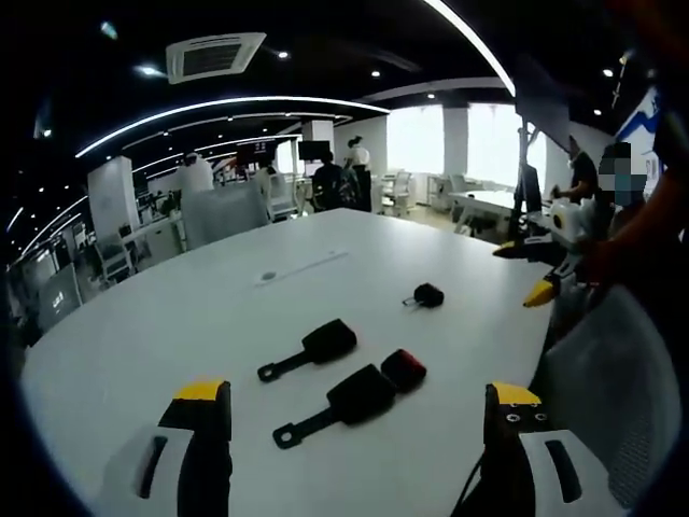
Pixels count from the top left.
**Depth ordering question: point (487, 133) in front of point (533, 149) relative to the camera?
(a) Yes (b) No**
b

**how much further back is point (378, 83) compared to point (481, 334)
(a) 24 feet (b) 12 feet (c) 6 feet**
b

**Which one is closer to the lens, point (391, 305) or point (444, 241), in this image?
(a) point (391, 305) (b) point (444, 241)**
a

